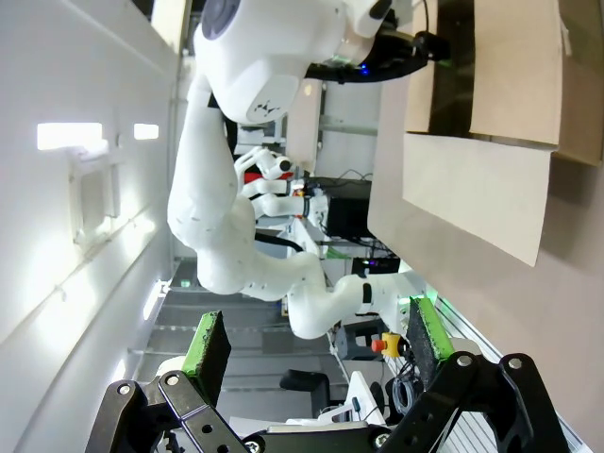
Question: Estimate depth: point column 234, row 25.
Answer: 0.27 m

Question: Estimate how far from the lens point column 75, row 248 is.
Answer: 2.26 m

Question: Which of these two is further from the camera: point column 543, row 182, point column 289, row 375?
Answer: point column 289, row 375

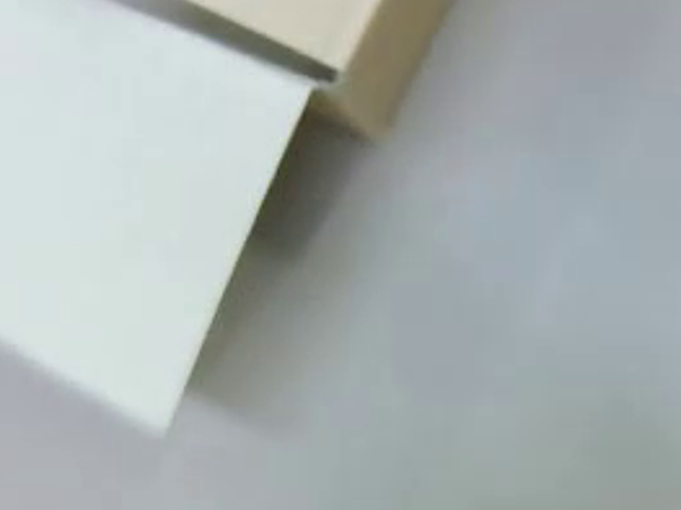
Question: Estimate depth: point column 234, row 288.
Answer: 0.38 m

Question: Estimate how far from the lens point column 236, row 467 is.
Answer: 0.38 m

Question: Which of these two is further from the camera: point column 482, row 58, point column 203, row 84?
Answer: point column 482, row 58

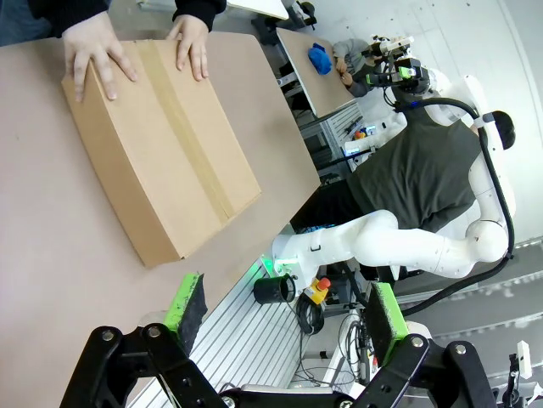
Question: Estimate depth: point column 339, row 88.
Answer: 2.16 m

Question: Estimate how far from the lens point column 533, row 209 is.
Answer: 2.53 m

Question: Which of these two is further from the camera: point column 218, row 195, point column 240, row 26?
Answer: point column 240, row 26

